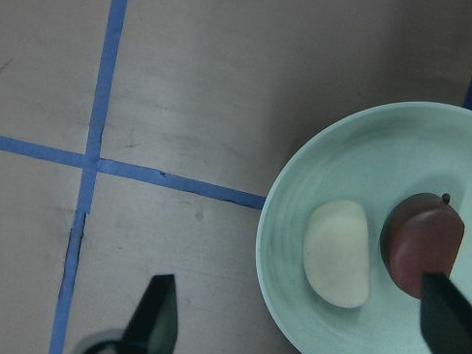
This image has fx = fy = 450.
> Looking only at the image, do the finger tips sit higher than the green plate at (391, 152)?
No.
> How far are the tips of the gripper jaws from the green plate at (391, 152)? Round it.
Measured at the fingertips, my distance to the green plate at (391, 152) is 6 in.
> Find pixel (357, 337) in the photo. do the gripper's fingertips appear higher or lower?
The gripper's fingertips are higher in the photo.
